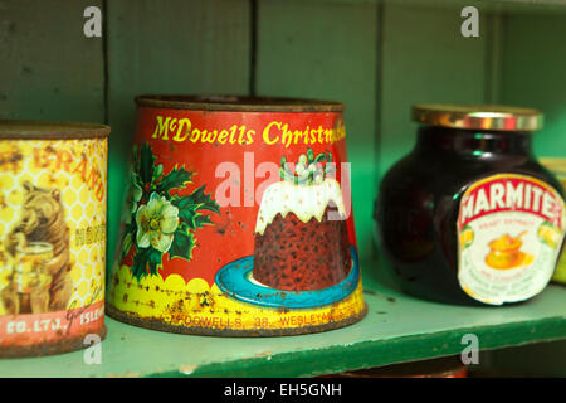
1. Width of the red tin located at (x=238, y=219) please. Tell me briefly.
To grasp the red tin located at (x=238, y=219), the gripper must open about 4.7 in.
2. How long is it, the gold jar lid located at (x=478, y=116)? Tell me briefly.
Along its longest axis, the gold jar lid located at (x=478, y=116) measures 2.8 in.
